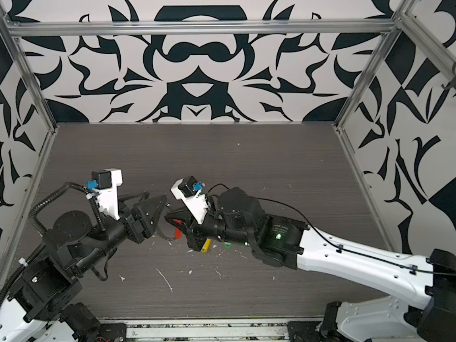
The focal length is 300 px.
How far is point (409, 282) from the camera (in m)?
0.427
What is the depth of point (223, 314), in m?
0.791
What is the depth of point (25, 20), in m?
0.946
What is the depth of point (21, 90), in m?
1.075
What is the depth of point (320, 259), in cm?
48.9
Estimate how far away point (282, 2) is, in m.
0.911
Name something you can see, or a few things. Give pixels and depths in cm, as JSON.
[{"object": "aluminium base rail", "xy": [149, 340], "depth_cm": 76.3}]
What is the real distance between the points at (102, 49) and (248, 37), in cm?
48.6
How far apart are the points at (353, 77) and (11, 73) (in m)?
1.192
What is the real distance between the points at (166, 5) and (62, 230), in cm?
74.0
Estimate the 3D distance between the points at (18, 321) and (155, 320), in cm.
41.0
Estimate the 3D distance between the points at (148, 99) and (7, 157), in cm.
52.7
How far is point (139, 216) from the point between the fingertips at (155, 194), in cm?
7.5
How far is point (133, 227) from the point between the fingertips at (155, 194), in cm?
10.6
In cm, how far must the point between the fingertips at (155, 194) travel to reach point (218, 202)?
15.8
